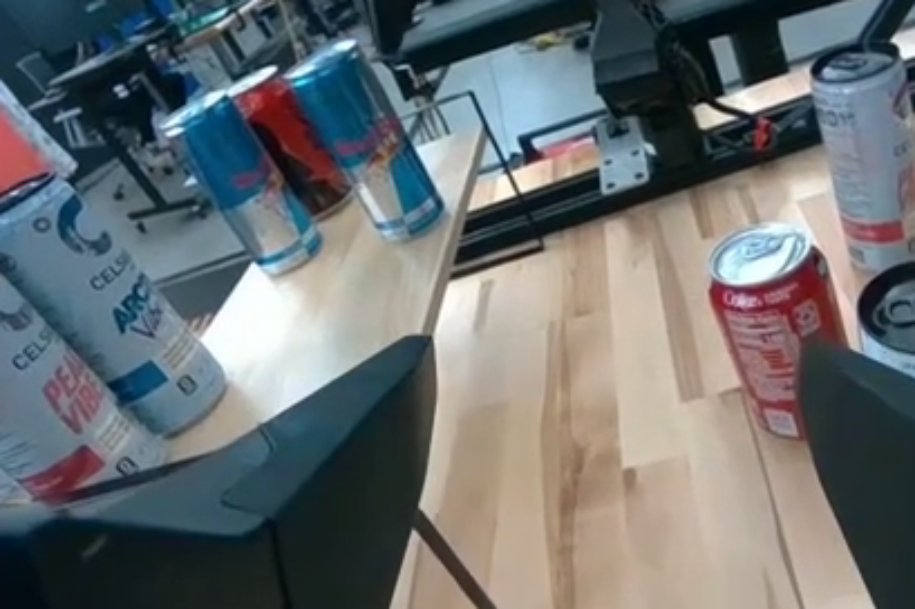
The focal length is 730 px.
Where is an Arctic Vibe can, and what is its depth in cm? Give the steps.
Position in the image: (41, 236)
Edge pixels: (0, 195), (207, 411)
Apparent span = sqrt((207 - 0)**2 + (411 - 195)**2) = 299 px
Real span ~ 15.8 cm
Depth = focal length * real span / apparent span = 730 * 15.8 / 299 = 38.6 cm
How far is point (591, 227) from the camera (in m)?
0.731
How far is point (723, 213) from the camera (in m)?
0.661
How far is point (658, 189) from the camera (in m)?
0.728
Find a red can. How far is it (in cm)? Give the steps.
Position in the image: (772, 292)
Edge pixels: (731, 347), (837, 312)
Apparent span = sqrt((837 - 731)**2 + (347 - 312)**2) = 112 px
Real span ~ 5.9 cm
Depth = focal length * real span / apparent span = 730 * 5.9 / 112 = 38.5 cm
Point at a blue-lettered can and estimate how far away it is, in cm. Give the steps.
Position in the image: (334, 81)
Edge pixels: (316, 55), (423, 231)
Apparent span = sqrt((423 - 316)**2 + (231 - 55)**2) = 206 px
Real span ~ 13.9 cm
Depth = focal length * real span / apparent span = 730 * 13.9 / 206 = 49.3 cm
